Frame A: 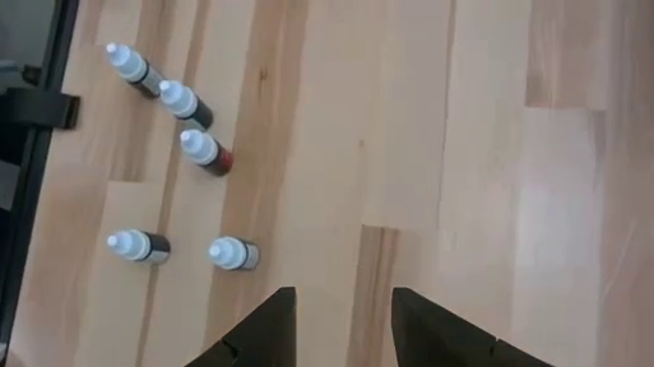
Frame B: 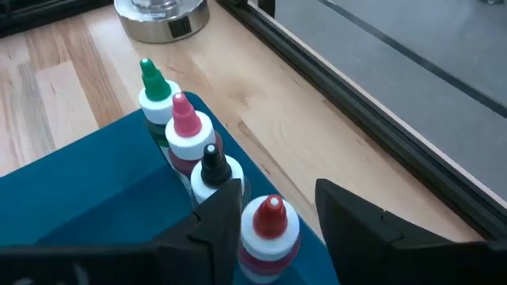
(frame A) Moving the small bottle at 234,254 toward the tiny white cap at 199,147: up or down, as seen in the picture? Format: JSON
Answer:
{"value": "up"}
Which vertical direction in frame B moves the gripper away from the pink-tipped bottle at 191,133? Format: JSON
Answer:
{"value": "down"}
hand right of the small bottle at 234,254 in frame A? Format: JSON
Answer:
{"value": true}
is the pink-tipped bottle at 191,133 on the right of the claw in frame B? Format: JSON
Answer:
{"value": false}
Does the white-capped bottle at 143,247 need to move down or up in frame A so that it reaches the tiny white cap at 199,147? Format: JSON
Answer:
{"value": "up"}
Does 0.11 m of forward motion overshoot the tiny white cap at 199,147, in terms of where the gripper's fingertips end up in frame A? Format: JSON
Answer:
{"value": false}
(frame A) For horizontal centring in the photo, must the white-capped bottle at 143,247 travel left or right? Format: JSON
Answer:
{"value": "right"}
